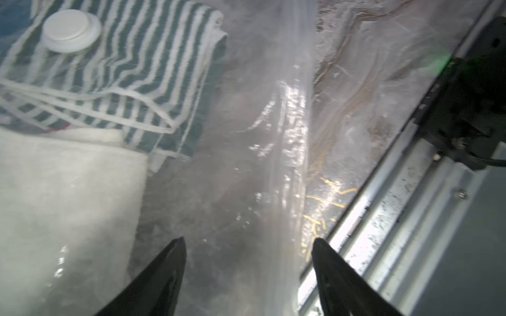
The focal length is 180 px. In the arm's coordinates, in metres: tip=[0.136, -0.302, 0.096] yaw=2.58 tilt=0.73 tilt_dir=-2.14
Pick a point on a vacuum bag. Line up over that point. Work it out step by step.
Vacuum bag: at (246, 123)
Where the gripper would land: (249, 227)
Offset right in the picture ≈ -0.003 m
Offset up in the picture ≈ 0.106 m
Picture right, in the arm's axes = (cos(yaw), sin(yaw)) = (cos(2.58), sin(2.58)) = (-0.846, 0.533)
Picture up, in the arm's axes = (-sin(yaw), cos(yaw)) = (-0.533, -0.846)
Move = offset right * picture right + offset up * picture up = -0.003 * (-0.846, 0.533) + 0.106 * (-0.533, -0.846) = (-0.054, -0.091) m
Target = tip + move = (0.136, -0.302) + (-0.054, -0.091) = (0.082, -0.393) m
Length of the move = sqrt((-0.054)^2 + (-0.091)^2) = 0.106 m
Lined up before moving (within 0.02 m)? 0.106 >= 0.02, so no
